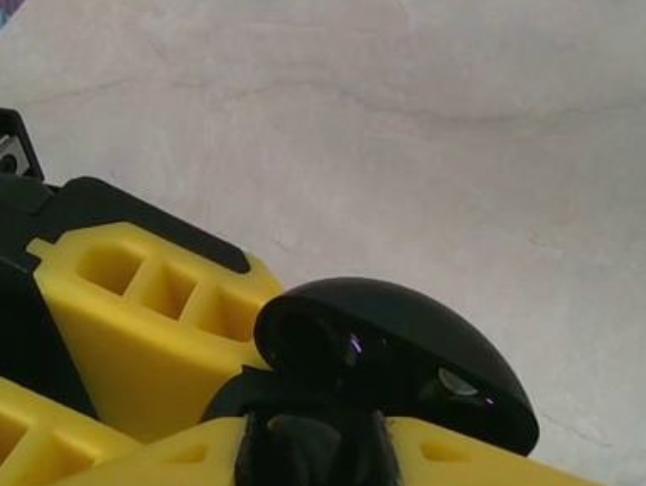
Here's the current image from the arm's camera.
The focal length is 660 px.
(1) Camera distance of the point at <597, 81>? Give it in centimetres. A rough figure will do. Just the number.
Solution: 37
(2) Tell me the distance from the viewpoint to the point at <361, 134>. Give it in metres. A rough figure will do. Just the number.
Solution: 0.42
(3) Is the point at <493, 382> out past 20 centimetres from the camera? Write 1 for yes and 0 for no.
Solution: 0
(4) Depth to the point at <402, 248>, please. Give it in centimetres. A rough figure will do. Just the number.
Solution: 38
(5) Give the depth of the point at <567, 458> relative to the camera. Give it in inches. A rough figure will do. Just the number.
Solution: 13
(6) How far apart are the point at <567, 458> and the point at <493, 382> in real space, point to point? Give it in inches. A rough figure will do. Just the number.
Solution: 10
